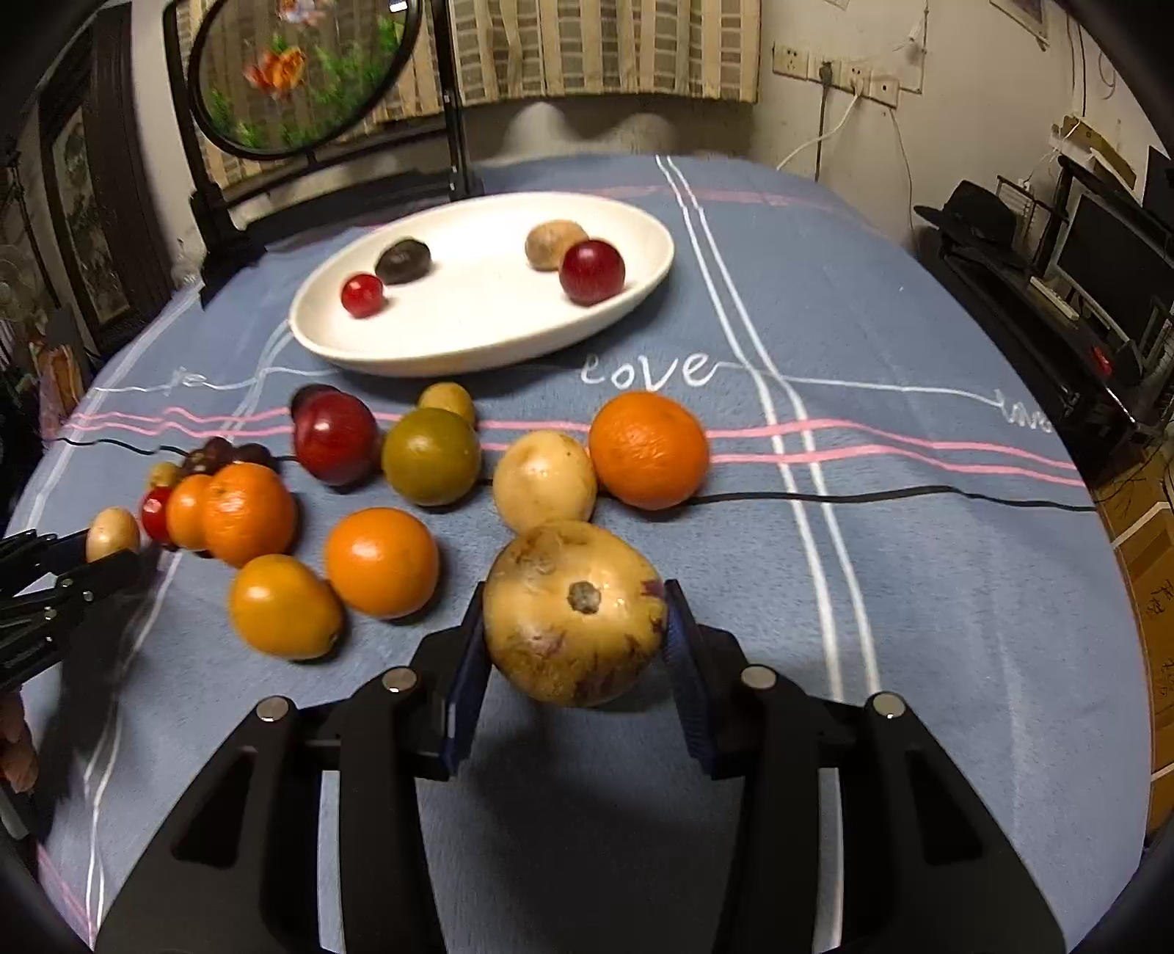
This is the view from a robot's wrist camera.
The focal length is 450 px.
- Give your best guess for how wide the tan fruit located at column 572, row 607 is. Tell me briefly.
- Measured across, the tan fruit located at column 572, row 607 comes to 0.043 metres.
